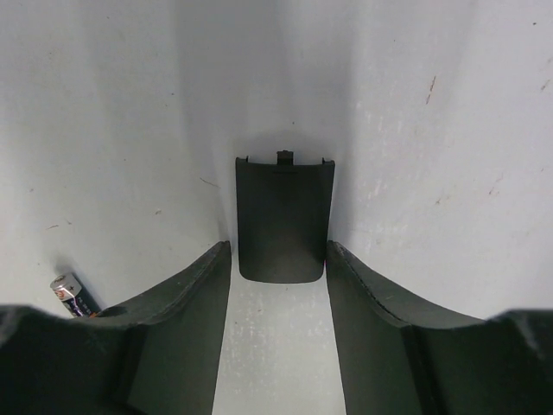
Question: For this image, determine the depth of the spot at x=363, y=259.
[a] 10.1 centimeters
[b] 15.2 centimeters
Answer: b

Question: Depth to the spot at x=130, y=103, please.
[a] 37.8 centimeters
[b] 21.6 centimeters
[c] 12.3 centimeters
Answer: c

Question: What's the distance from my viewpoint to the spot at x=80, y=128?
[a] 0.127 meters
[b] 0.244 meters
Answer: a

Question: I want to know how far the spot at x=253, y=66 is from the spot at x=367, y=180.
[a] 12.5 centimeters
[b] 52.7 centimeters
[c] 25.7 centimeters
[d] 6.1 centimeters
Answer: d

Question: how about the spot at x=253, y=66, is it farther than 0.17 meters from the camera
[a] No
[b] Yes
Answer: a

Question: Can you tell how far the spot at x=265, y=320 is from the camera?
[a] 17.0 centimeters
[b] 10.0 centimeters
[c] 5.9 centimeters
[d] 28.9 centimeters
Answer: a

